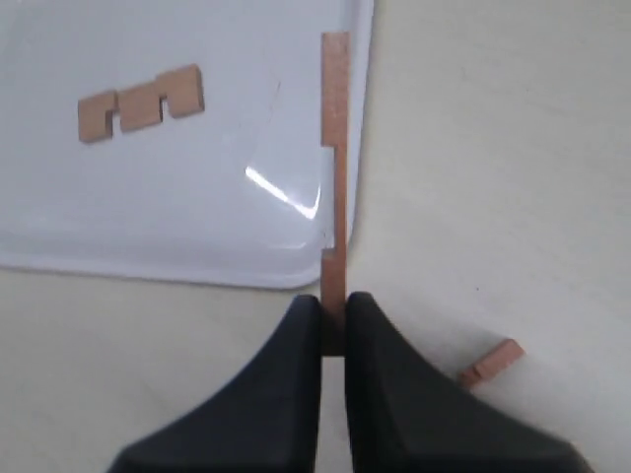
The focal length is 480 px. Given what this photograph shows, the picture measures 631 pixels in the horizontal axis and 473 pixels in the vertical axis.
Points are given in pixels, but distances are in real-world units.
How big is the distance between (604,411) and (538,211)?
0.270ft

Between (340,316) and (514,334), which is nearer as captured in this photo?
(340,316)

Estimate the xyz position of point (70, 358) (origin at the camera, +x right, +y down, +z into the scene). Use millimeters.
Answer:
(-129, 75, 260)

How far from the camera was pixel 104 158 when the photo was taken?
0.282 metres

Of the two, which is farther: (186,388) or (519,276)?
(186,388)

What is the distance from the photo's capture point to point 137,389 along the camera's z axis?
24.5cm

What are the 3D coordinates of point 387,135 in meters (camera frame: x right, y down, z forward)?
(0.036, -0.041, 0.240)

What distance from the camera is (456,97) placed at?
23.5cm

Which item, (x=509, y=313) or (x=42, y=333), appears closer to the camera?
(x=509, y=313)

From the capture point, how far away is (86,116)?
0.288 m

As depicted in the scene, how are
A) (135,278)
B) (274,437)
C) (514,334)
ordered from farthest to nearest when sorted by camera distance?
1. (135,278)
2. (514,334)
3. (274,437)

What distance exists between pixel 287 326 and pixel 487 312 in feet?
0.453

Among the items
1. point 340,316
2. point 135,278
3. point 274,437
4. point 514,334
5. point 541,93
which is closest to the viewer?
point 274,437

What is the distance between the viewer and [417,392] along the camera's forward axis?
0.237 ft

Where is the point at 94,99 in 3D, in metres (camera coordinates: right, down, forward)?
(-0.130, -0.070, 0.289)

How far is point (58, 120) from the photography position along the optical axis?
0.297 metres

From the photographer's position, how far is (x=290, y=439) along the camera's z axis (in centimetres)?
5.8

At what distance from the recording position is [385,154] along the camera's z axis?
238 millimetres

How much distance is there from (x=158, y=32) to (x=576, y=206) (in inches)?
9.65

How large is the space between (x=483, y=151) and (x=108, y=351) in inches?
8.36

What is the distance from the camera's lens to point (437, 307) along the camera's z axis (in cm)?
21.5

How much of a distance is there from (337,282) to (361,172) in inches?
5.13

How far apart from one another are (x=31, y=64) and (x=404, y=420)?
1.116 ft
